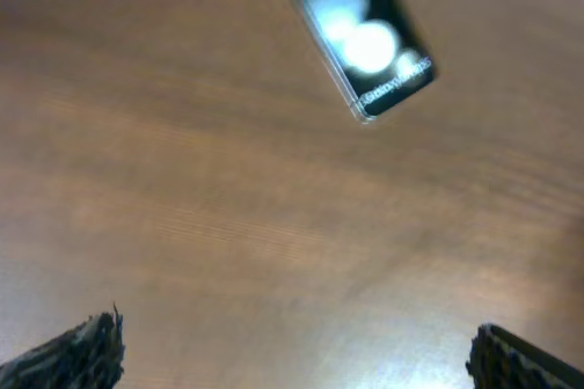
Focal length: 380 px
Given the gripper's current pointing direction, how far ahead of the fingertips is the phone at (381, 65)?
21.9 centimetres forward.
Tell me the sideways distance I'd have to cover to line up with the phone at (381, 65).
It's 5.6 centimetres to the right.
wrist view, fingers at the phone at (381, 65), up or down?
Up.
